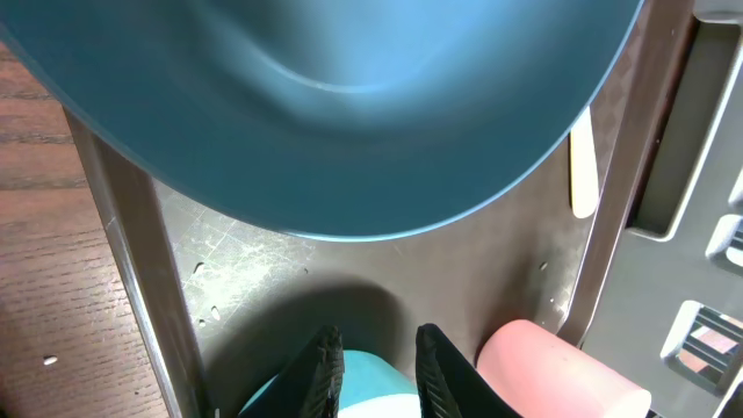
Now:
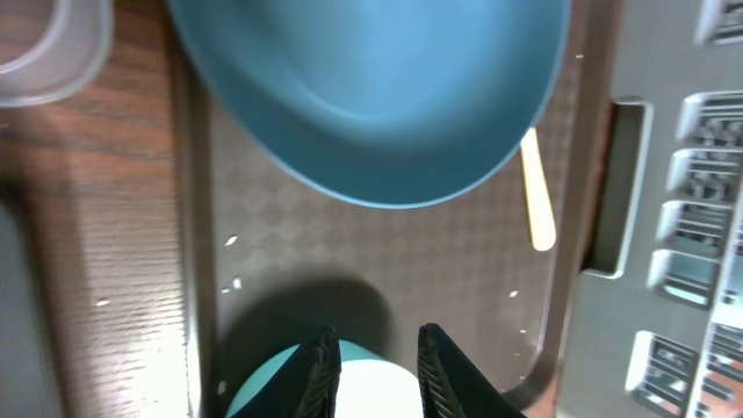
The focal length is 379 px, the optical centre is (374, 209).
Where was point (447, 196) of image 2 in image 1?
[472, 208]
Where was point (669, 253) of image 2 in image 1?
[739, 218]
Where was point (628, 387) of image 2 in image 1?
[663, 353]
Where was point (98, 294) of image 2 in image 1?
[42, 352]
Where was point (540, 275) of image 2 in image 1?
[576, 241]
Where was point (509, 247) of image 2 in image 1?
[542, 218]
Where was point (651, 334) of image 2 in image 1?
[700, 305]
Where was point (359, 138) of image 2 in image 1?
[351, 121]
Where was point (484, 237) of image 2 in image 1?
[514, 211]
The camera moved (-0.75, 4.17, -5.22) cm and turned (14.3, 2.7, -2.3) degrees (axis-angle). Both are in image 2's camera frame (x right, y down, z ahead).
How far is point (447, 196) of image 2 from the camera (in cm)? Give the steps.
Same point in image 1: (472, 208)
Lens distortion: small
Corrected for the turn = (472, 208) rotated by (-14.3, -2.7, 2.3) degrees = (454, 308)
Parallax in y = 308 - 196 = 112 px
Pixels from centre = 308 - 209 = 99 px
Depth = (focal length × move down - pixels from centre × move ahead) / parallax = (379 × 4.17 - 99 × (-5.22)) / 112 = (1580.43 - (-516.78)) / 112 = 2097.21 / 112 = 18.7 cm
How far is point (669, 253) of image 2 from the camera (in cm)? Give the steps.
Same point in image 1: (739, 218)
Lens distortion: small
Corrected for the turn = (739, 218) rotated by (-14.3, -2.7, 2.3) degrees = (718, 327)
Parallax in y = 327 - 253 = 74 px
Pixels from centre = 327 - 209 = 118 px
Depth = (focal length × move down - pixels from centre × move ahead) / parallax = (379 × 4.17 - 118 × (-5.22)) / 74 = (1580.43 - (-615.96)) / 74 = 2196.39 / 74 = 29.7 cm
